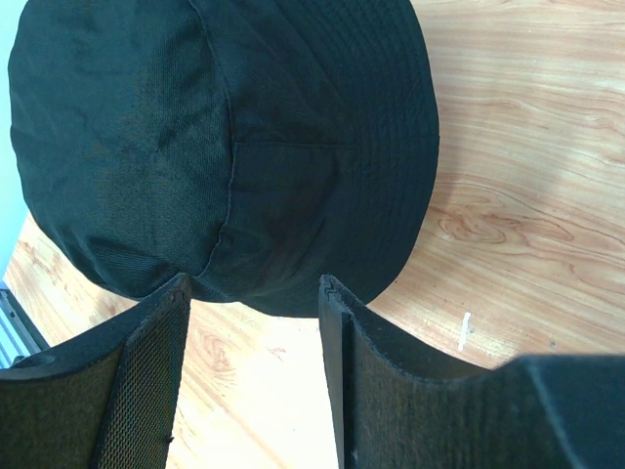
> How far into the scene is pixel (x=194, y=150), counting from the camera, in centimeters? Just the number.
15.5
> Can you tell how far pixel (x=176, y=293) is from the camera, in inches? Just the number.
4.8
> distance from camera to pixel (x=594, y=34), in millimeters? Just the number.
293
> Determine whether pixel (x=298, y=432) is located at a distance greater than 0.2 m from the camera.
Yes.
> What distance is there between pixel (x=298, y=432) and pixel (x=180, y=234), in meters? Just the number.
0.248
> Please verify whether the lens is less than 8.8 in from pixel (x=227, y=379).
No.
